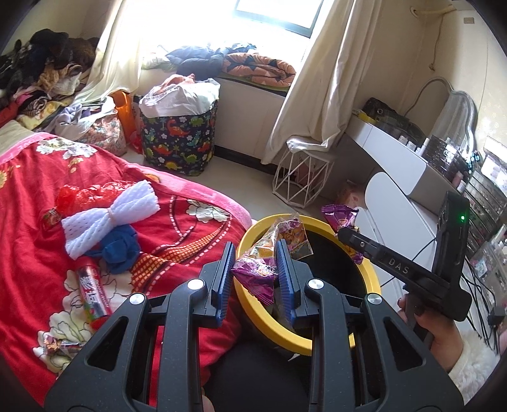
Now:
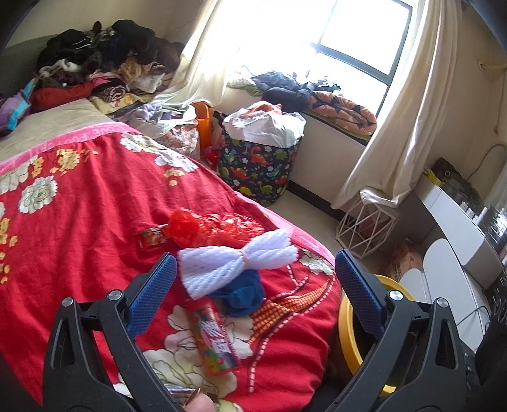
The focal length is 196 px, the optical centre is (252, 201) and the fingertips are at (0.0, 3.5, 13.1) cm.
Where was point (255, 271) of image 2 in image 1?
[127, 226]
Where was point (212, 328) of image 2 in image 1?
[87, 282]
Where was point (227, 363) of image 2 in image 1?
[96, 313]
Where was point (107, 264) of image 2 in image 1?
[24, 249]
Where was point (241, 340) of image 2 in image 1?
[120, 295]
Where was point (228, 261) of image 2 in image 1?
[96, 220]
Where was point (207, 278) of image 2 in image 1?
[80, 238]
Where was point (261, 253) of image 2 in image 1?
[122, 206]
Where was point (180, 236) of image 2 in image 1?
[65, 209]
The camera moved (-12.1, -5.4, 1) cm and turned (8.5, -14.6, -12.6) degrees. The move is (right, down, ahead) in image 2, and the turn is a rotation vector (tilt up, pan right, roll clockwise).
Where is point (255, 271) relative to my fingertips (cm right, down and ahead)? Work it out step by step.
In image 1: (127, 226)
Lens distortion: too large to triangulate
Depth ≈ 24.6 cm
Right of the camera ≈ 0.4 cm
Down from the camera ≈ 9.1 cm
From the fingertips = (right, down, depth) - fingertips = (0.4, 9.1, 24.6) - (0.0, 3.5, 13.1) = (0.4, 5.6, 11.5) cm
Between the fingers? no
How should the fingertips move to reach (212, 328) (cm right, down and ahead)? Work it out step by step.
In image 1: (87, 282)
Lens distortion: too large to triangulate
Depth ≈ 16.7 cm
Right of the camera ≈ -4.2 cm
Down from the camera ≈ 13.0 cm
From the fingertips = (right, down, depth) - fingertips = (-4.2, 13.0, 16.7) - (0.0, 3.5, 13.1) = (-4.2, 9.5, 3.6) cm
Between the fingers? no
